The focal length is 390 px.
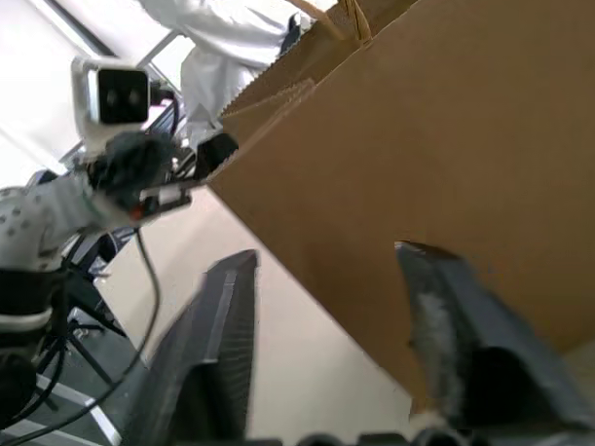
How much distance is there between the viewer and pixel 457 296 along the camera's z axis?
0.070m

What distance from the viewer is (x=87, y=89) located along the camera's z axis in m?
0.253

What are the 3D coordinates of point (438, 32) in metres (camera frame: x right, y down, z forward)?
(0.036, -0.049, 0.098)

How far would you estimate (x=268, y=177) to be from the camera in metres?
0.113

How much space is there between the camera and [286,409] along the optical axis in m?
0.223

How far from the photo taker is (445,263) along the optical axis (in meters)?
0.080

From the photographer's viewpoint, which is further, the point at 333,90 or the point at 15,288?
the point at 15,288

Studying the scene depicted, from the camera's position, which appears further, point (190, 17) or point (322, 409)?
point (190, 17)

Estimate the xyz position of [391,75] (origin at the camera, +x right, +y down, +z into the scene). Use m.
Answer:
(0.025, -0.040, 0.103)

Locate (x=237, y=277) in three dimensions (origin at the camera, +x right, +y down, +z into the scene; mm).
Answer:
(-13, 11, 80)

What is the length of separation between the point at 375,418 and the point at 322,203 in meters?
0.124

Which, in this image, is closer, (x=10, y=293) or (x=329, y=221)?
(x=329, y=221)

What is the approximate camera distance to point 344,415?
7.74 inches

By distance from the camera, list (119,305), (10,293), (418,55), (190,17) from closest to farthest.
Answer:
(418,55)
(10,293)
(119,305)
(190,17)

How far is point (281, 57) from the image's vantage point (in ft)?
0.744

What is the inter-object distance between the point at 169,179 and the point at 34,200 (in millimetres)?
111

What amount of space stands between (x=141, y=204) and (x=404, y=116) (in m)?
0.222

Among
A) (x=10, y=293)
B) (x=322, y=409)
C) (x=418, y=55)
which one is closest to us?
(x=418, y=55)

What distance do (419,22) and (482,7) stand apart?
0.016m

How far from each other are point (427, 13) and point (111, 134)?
0.776 feet

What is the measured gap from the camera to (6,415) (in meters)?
0.307

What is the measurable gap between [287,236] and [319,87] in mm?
46

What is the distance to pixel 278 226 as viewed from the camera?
12.0 cm
